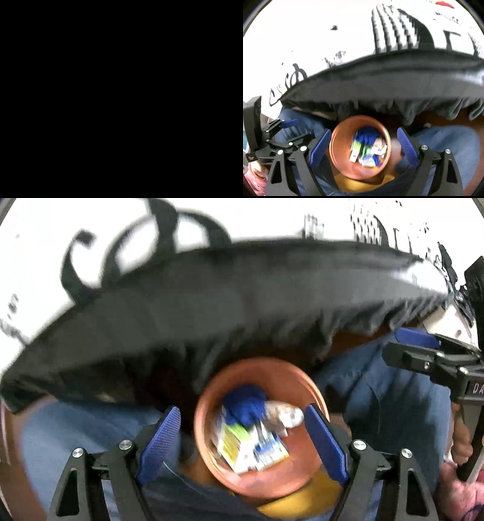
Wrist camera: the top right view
Would you say the cartons near (355, 151) lies more than 80 centimeters from where the camera is?
Nope
So how much further back is the round orange plastic bin near (339, 164) than the tablecloth near (378, 87), then? Report lengths in centimetres. Digits only.
11.4
What's the distance from my viewpoint to the white printed cloth near (311, 37)? Report lengths in centimetres. Digits only.
17.8
is the point at (329, 66) behind the point at (309, 98) depth-wise
Nope
Distance between the cartons near (355, 151) and the round orange plastic bin near (339, 164) please
Report lengths in centimetres. Digits only.
9.4
how far is it the white printed cloth near (311, 37) to the tablecloth near (378, 87)
Report lengths in centimetres. Digits only.
23.8
Is it more than 17 centimeters from the camera to the point at (364, 61)?
Nope
Less than 20 centimeters from the camera: is that where the point at (352, 46) is?
Yep
